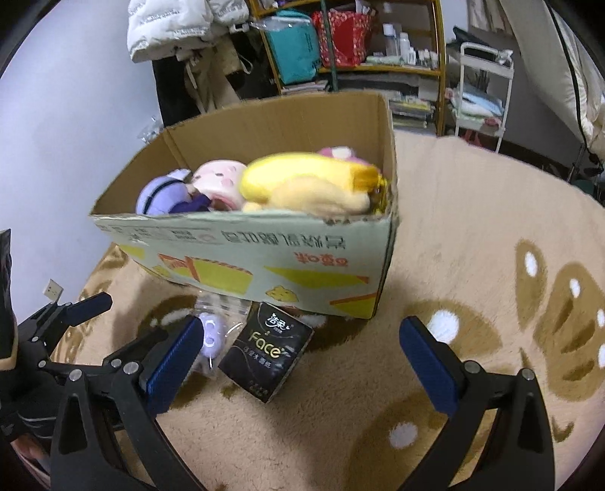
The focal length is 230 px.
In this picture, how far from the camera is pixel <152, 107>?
31.8 inches
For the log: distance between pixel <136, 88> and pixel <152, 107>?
5.7 inches
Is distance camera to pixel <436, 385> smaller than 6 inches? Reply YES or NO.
YES
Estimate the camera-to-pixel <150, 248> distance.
6.0 inches
